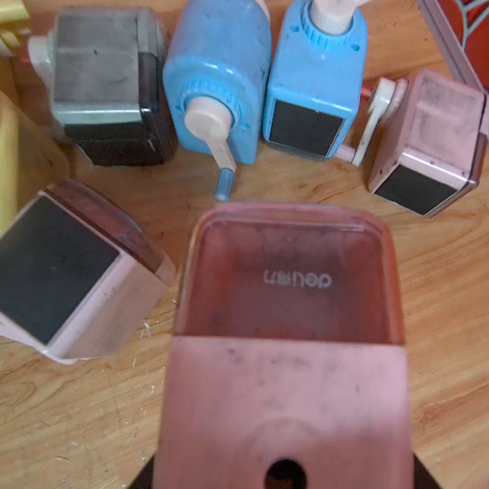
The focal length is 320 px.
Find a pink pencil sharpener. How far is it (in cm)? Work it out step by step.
Location: (323, 335)
Edges: (166, 377), (407, 377)
Size in the image = 407 - 166 = 241 px
True size ≈ 4.8 cm
Depth = focal length · true size / size in the image = 320 · 4.8 / 241 = 6.4 cm
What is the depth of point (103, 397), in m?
0.194
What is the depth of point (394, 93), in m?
0.225
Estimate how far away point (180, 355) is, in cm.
6.4
